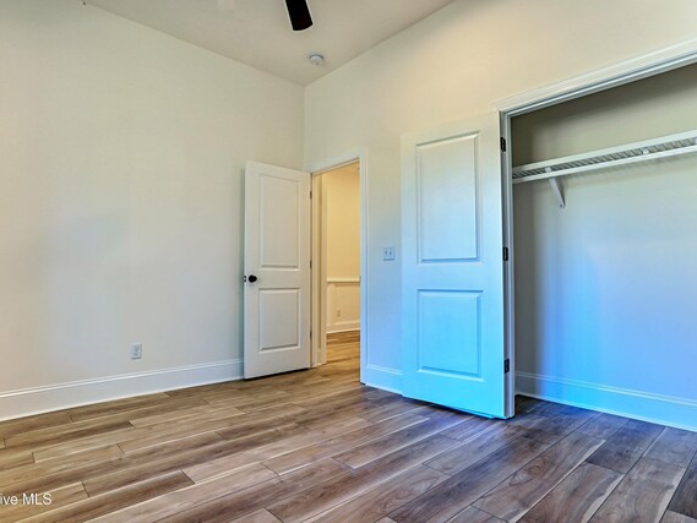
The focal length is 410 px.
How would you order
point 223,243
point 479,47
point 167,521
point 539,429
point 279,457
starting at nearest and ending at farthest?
point 167,521
point 279,457
point 539,429
point 479,47
point 223,243

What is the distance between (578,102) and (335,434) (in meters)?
2.78

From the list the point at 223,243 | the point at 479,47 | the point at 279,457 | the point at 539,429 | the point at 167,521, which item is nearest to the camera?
the point at 167,521

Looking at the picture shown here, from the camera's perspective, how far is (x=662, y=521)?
1.55 metres

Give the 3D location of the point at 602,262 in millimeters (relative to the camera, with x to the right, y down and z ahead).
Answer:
(1702, 9, 2833)

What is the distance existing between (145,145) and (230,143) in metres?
0.76

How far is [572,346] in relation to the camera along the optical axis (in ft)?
9.68

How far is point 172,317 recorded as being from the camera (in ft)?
10.9

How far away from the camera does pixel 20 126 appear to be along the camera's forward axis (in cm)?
266

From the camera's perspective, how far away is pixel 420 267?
9.86ft

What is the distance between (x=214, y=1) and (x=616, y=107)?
289 centimetres

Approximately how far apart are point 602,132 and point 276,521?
3.03m

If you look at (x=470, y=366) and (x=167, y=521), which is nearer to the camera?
(x=167, y=521)

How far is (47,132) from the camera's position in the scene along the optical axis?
2.76 metres

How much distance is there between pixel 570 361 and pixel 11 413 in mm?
3766

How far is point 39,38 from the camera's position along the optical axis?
2.74 meters

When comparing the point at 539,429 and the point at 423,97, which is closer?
the point at 539,429

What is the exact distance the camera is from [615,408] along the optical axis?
8.92 feet

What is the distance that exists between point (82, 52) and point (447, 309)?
322 centimetres

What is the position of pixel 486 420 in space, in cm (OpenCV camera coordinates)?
(86, 99, 260)

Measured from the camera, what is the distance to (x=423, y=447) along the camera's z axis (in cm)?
217

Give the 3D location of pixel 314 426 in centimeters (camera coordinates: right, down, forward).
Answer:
(-21, 99, 245)
